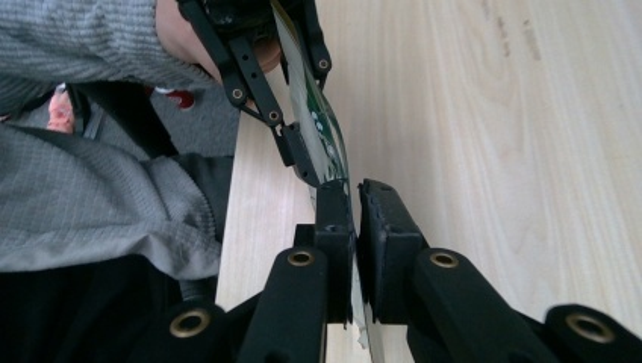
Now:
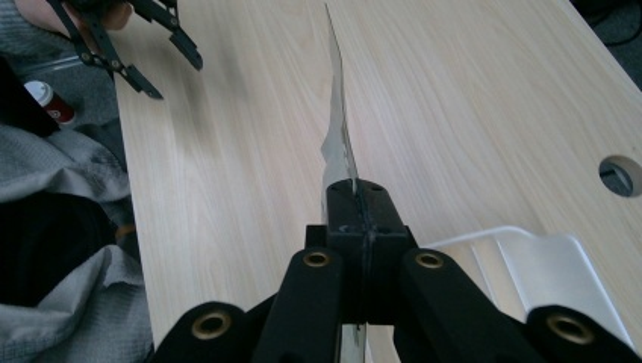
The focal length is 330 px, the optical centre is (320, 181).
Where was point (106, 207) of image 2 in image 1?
[183, 285]
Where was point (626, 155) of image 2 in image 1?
out of view
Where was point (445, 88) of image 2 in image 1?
out of view
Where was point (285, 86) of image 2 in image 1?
[463, 218]
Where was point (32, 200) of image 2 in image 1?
[108, 259]
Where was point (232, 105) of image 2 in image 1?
hidden
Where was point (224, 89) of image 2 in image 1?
hidden
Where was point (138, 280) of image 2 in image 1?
out of view
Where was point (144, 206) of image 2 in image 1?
hidden
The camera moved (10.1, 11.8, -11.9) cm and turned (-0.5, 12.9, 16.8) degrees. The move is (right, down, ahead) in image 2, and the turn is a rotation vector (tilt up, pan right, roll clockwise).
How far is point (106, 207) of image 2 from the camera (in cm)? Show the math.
Same point in image 1: (183, 285)
Lens distortion: small
Without the rotation = (183, 285) rotated by (0.5, -12.9, -16.8) degrees = (129, 345)
Parallax in y = 345 - 207 = 138 px
Pixels from centre = 345 - 181 = 164 px
Depth = (focal length · move down - pixels from centre · move ahead) / parallax = (330 · 11.8 - 164 · (-11.9)) / 138 = (3894 - (-1951.6)) / 138 = 5845.6 / 138 = 42.4 cm
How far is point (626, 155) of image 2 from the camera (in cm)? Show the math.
Same point in image 1: out of view, so can't triangulate
Estimated depth ≈ 36.4 cm
